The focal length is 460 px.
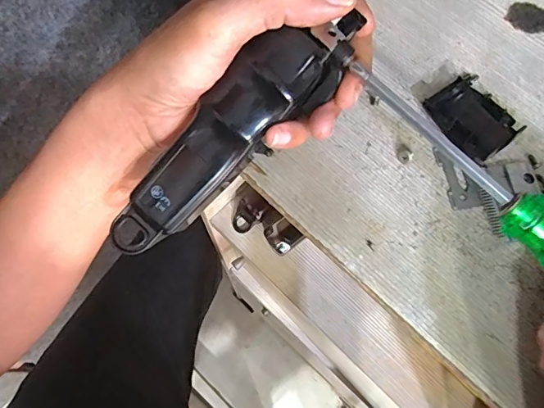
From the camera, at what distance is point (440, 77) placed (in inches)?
11.73

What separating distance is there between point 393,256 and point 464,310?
4.7 centimetres

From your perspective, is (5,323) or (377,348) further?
(377,348)

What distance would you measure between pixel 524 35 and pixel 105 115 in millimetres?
276

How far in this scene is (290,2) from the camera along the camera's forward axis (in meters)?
0.201

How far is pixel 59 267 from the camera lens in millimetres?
311

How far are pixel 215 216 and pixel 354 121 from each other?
303 mm

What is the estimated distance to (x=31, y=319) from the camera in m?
0.333

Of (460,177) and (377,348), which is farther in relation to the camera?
(377,348)

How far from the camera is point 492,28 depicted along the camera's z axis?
0.309m

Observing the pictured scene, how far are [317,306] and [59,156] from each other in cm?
33.7

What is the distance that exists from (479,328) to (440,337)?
0.022 m

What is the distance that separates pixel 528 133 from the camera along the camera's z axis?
0.282 m

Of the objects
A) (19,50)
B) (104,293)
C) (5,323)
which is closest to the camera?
(5,323)

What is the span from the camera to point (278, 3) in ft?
0.659

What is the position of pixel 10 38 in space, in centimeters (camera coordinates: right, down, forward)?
(-24.8, -15.7, 43.2)

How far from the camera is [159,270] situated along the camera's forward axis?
2.165ft

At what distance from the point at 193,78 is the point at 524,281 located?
0.209 meters

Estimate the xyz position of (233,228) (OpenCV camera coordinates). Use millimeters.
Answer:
(-47, 29, 546)

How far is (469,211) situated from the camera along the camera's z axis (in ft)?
0.873

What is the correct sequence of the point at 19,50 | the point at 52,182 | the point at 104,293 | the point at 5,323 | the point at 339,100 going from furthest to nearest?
the point at 104,293, the point at 19,50, the point at 5,323, the point at 52,182, the point at 339,100

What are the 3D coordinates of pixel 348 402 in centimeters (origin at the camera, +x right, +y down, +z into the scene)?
(17.4, 45.1, 103.6)

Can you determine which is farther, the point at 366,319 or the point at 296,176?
the point at 366,319
